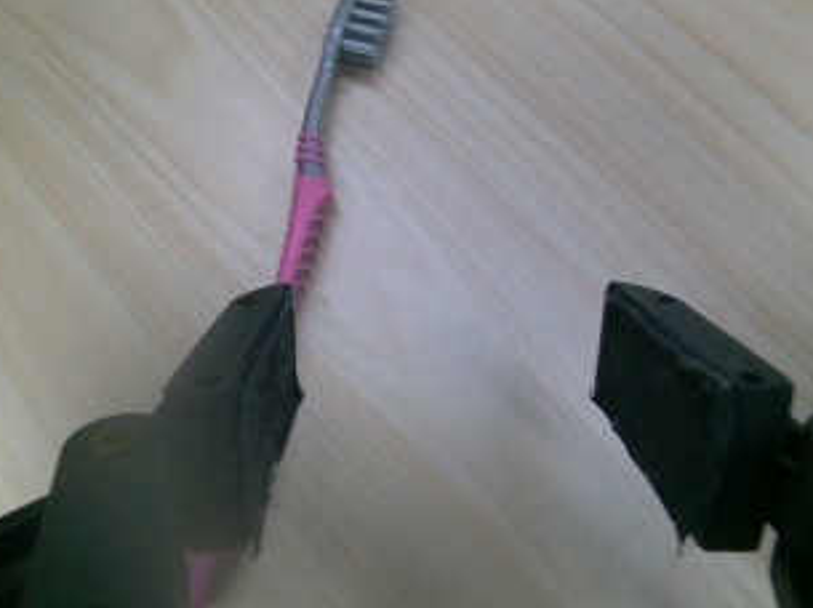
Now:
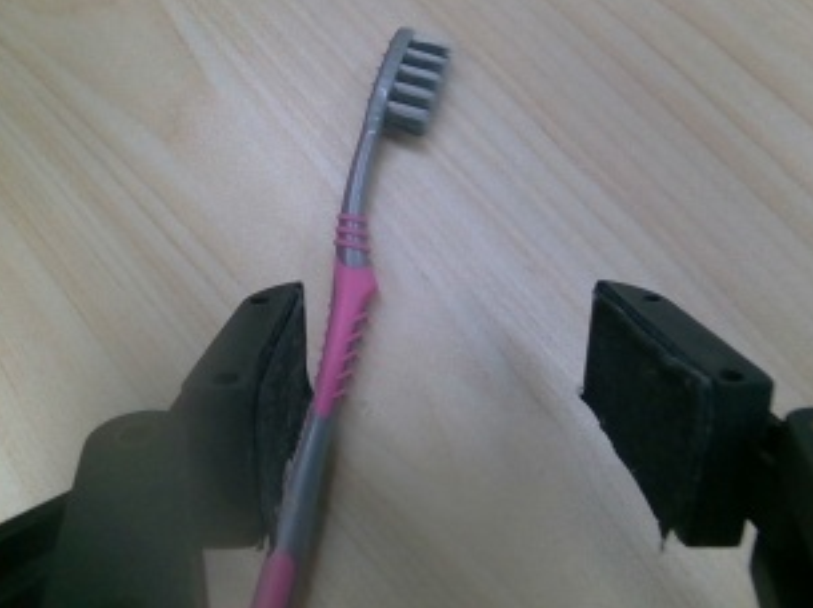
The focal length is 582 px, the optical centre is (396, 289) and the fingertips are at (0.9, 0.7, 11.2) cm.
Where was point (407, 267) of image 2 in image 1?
[361, 181]
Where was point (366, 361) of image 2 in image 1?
[323, 260]
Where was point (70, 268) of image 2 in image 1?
[61, 193]
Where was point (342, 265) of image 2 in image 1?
[301, 175]
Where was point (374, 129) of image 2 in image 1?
[329, 63]
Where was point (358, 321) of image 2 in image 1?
[315, 221]
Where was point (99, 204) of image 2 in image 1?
[88, 138]
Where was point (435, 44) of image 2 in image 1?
out of view
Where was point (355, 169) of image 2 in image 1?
[314, 96]
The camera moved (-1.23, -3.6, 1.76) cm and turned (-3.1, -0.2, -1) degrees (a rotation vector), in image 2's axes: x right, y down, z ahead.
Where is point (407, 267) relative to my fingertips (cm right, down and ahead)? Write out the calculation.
In image 1: (361, 181)
Lens distortion: small
With the camera's turn undone = (361, 181) rotated by (3.1, 0.2, 1) degrees = (365, 148)
Disparity in y = 148 − 267 = -119 px
Pixels from centre = 148 − 289 = -141 px
Depth = (focal length × move down − pixels from centre × move ahead) ÷ disparity = (582 × (-3.6) − (-141) × 1.76) ÷ (-119) = (-2095.2 − (-248.16)) ÷ (-119) = -1847.04 ÷ (-119) = 15.5 cm
Right of the camera = (x − centre x) × depth ÷ focal length = (407 − 396) × 15.5 ÷ 582 = 0.3 cm
Down from the camera = (y − centre y) × depth ÷ focal length = (267 − 289) × 15.5 ÷ 582 = -0.6 cm
From the fingertips = (right, down, depth) − fingertips = (0.3, -0.6, 15.5) − (0.9, 0.7, 11.2) = (-0.6, -1.3, 4.3) cm
Between the fingers? no
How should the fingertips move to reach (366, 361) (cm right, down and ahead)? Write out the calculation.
In image 1: (323, 260)
Lens distortion: small
With the camera's turn undone = (323, 260) rotated by (3.1, 0.2, 1) degrees = (326, 227)
Disparity in y = 227 − 361 = -134 px
Pixels from centre = 227 − 289 = -62 px
Depth = (focal length × move down − pixels from centre × move ahead) ÷ disparity = (582 × (-3.6) − (-62) × 1.76) ÷ (-134) = (-2095.2 − (-109.12)) ÷ (-134) = -1986.08 ÷ (-134) = 14.8 cm
Right of the camera = (x − centre x) × depth ÷ focal length = (366 − 396) × 14.8 ÷ 582 = -0.8 cm
Down from the camera = (y − centre y) × depth ÷ focal length = (361 − 289) × 14.8 ÷ 582 = 1.8 cm
From the fingertips = (right, down, depth) − fingertips = (-0.8, 1.8, 14.8) − (0.9, 0.7, 11.2) = (-1.7, 1.1, 3.6) cm
Between the fingers? no
